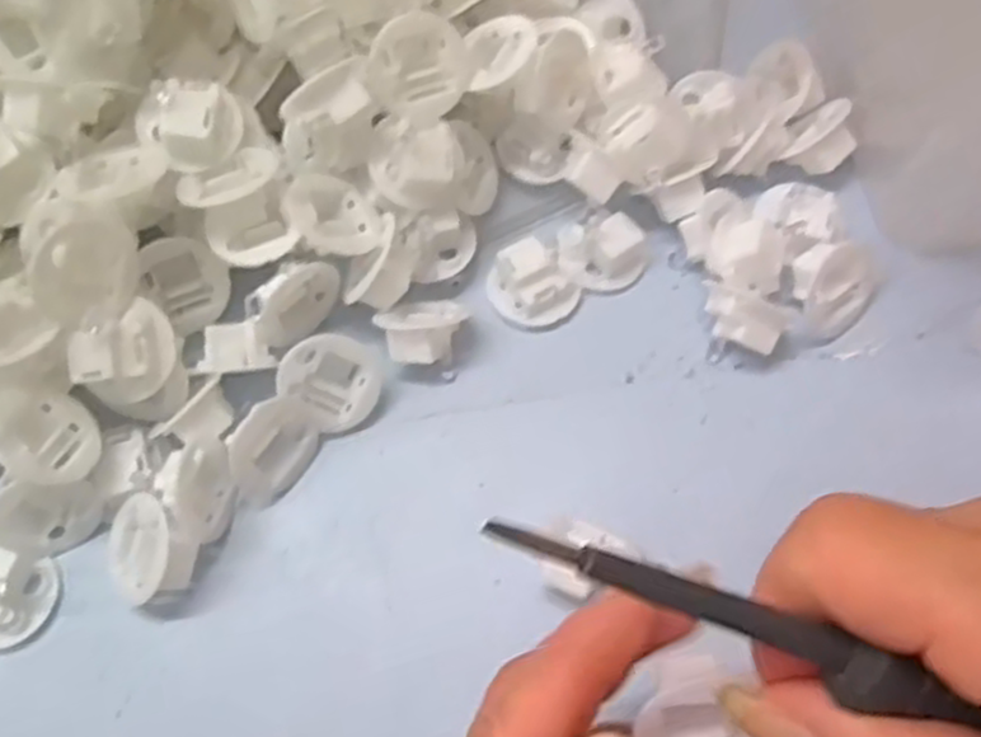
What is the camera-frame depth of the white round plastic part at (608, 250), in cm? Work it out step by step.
Opposite edges: (557, 250), (647, 250)
Real span parallel to the image plane ≈ 3.2 cm
Span in the image = 647 - 557 = 90 px
Focal length ≈ 930 px
Distance from the camera = focal length × real span / span in the image = 930 × 3.2 / 90 = 33.1 cm
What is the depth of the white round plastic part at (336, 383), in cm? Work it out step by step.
Opposite edges: (275, 383), (382, 383)
Real span parallel to the image plane ≈ 3.6 cm
Span in the image = 382 - 275 = 107 px
Distance from the camera = focal length × real span / span in the image = 930 × 3.6 / 107 = 31.3 cm
